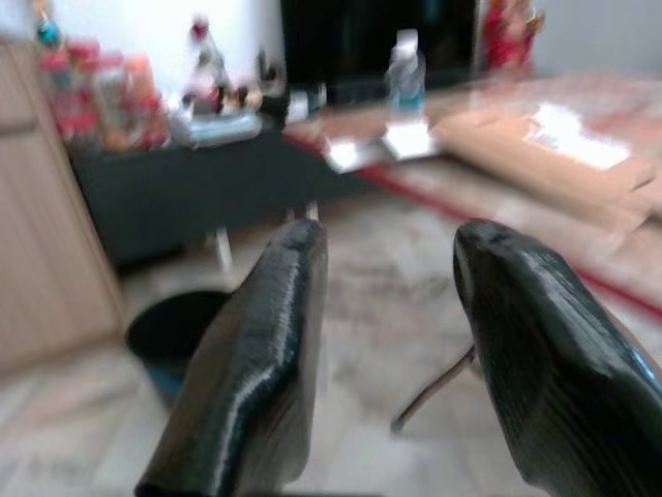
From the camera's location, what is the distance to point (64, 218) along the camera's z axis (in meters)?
1.05

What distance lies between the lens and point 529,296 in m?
0.07

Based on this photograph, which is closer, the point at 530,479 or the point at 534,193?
the point at 530,479

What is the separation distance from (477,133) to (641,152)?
20.8 cm

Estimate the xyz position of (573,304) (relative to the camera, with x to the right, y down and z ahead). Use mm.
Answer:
(36, 9, 61)

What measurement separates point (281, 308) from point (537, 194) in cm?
40.7

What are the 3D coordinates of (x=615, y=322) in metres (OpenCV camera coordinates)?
(0.042, 0.012, 0.060)

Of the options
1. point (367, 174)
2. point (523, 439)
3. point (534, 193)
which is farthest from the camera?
point (367, 174)

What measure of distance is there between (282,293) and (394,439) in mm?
1033

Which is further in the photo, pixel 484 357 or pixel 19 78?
pixel 19 78

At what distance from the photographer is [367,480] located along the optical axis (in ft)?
2.92

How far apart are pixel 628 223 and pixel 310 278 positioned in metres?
0.37

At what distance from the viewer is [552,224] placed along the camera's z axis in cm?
34.9

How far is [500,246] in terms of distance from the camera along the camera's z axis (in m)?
0.08

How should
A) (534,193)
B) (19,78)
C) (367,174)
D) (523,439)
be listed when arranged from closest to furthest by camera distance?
1. (523,439)
2. (534,193)
3. (367,174)
4. (19,78)

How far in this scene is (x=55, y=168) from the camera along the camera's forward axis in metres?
1.00

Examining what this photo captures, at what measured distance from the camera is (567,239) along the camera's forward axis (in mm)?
327

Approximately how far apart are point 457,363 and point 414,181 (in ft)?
2.12

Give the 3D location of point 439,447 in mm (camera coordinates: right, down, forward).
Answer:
(256, 472, 950)

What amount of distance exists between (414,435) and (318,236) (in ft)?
3.39

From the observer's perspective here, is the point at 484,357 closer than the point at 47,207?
Yes

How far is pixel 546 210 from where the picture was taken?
0.37 metres

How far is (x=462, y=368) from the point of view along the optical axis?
95.8 centimetres
